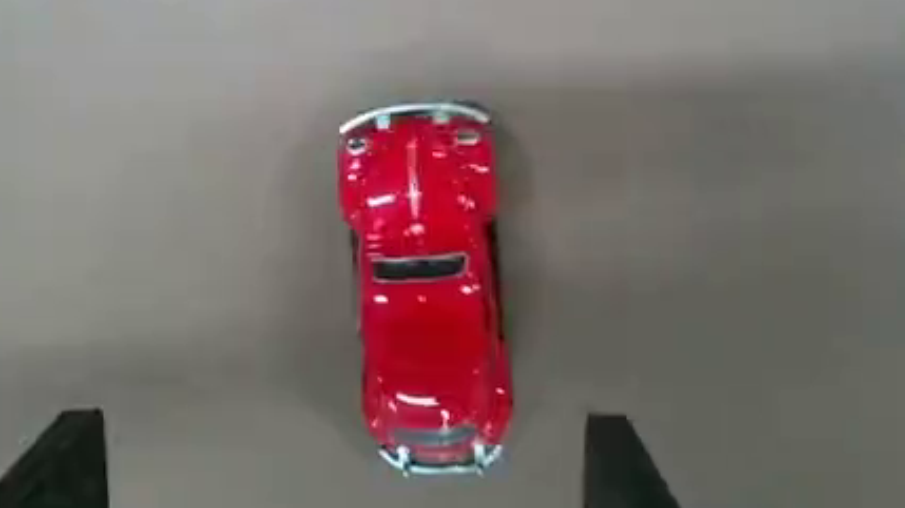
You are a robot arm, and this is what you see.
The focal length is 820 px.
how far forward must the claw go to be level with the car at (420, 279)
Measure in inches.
approximately 3.0 in
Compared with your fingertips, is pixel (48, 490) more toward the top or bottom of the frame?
bottom
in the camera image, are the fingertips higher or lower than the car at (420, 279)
lower
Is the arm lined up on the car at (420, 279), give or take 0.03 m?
yep
